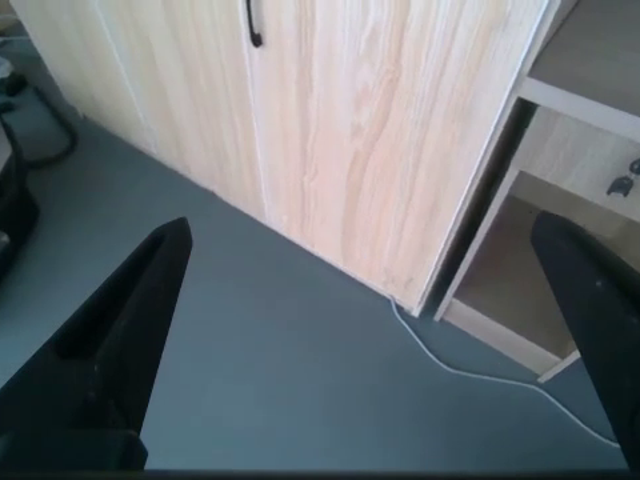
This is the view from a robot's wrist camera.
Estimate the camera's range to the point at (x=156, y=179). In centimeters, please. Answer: 132.8 centimeters
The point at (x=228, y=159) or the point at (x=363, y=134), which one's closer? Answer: the point at (x=363, y=134)
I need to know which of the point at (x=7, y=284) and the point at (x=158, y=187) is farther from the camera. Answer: the point at (x=158, y=187)
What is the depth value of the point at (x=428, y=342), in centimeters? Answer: 109.5 centimeters
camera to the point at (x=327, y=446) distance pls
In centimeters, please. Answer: 94.6 centimeters
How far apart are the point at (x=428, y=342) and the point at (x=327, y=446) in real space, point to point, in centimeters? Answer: 35.1 centimeters
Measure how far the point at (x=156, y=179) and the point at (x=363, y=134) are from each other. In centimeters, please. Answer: 80.1 centimeters
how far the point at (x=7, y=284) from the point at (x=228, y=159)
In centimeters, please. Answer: 65.4 centimeters
